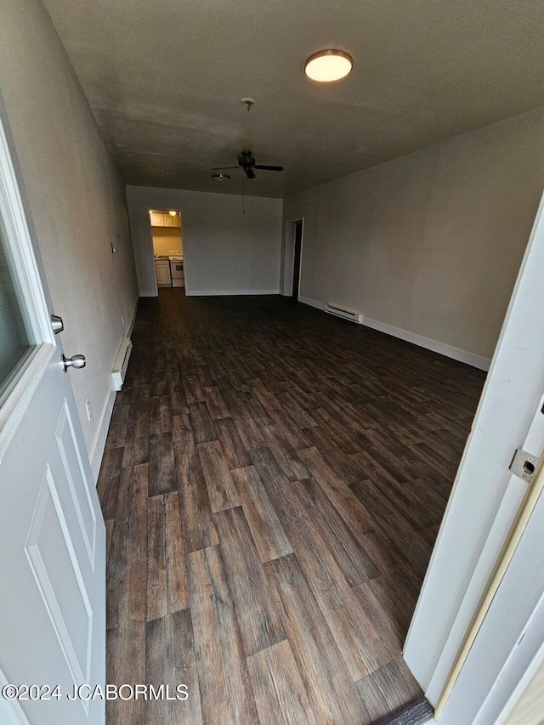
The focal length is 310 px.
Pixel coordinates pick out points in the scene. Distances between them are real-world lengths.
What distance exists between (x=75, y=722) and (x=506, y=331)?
1197 mm

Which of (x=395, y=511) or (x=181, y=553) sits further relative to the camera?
(x=395, y=511)

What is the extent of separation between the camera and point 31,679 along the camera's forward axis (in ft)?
1.60

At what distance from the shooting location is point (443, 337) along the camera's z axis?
13.2ft

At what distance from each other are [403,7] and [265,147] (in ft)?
8.89

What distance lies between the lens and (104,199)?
355cm

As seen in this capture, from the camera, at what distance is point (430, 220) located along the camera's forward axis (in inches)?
157

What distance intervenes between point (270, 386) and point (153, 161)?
433 cm

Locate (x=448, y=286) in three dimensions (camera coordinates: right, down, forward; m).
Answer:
(2.23, -0.97, 3.87)

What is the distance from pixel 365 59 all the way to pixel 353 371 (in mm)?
2634

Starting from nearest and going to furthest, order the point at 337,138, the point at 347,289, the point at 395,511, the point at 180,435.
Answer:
the point at 395,511, the point at 180,435, the point at 337,138, the point at 347,289

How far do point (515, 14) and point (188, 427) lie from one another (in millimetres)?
3274

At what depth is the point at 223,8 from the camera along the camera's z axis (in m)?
1.77

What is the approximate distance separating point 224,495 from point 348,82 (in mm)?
3243

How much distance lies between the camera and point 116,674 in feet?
3.24

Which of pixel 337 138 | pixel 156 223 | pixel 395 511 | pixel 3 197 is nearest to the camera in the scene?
pixel 3 197

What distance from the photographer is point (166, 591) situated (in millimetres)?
1229

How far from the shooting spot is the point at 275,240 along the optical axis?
26.8ft

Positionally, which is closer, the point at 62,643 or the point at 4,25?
the point at 62,643

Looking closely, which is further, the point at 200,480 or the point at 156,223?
the point at 156,223

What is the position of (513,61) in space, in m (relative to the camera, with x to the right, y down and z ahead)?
(1.72, -2.14, 2.18)

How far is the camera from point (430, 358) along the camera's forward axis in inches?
155

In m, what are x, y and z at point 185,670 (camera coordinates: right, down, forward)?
(-0.28, 1.01, 1.01)
